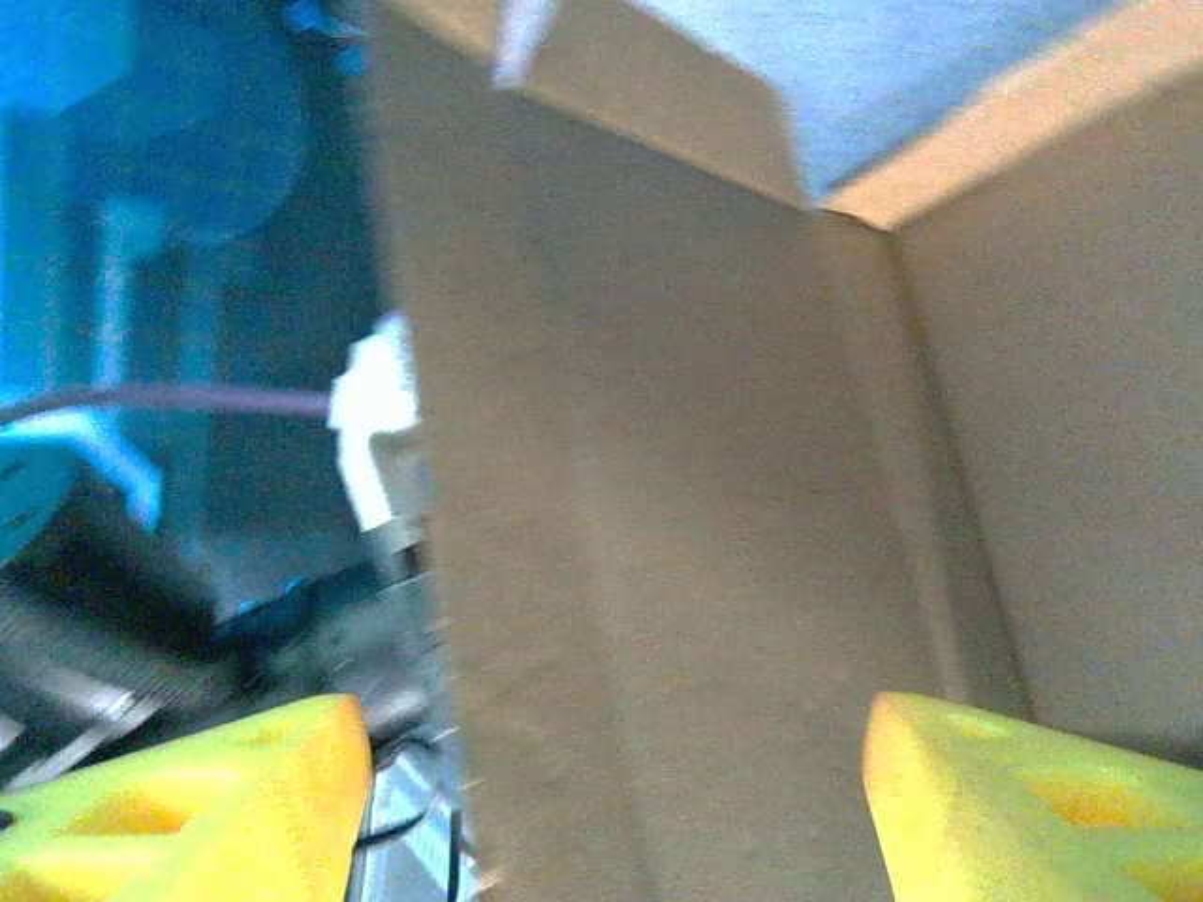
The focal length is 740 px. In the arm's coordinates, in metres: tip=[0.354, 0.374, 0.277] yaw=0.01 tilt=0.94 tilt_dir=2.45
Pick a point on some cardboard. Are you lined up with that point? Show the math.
Cardboard: at (728, 461)
Where the gripper would land, going straight down: (1122, 588)
Error right in the picture ≈ -0.065 m
Error up in the picture ≈ 0.045 m
Picture right, in the arm's axes = (cos(yaw), sin(yaw)) = (cos(0.01), sin(0.01)) = (1.000, 0.010)
Picture up, in the arm's axes = (-sin(yaw), cos(yaw)) = (-0.010, 1.000)
Move = error right × picture right + error up × picture up = -0.065 × (1.000, 0.010) + 0.045 × (-0.010, 1.000) = (-0.065, 0.044) m
Target = tip + move = (0.354, 0.374) + (-0.065, 0.044) = (0.289, 0.418) m
Length of the move = √((-0.065)² + 0.044²) = 0.078 m
Lined up (within 0.02 m)? 0.078 ≥ 0.02, so no
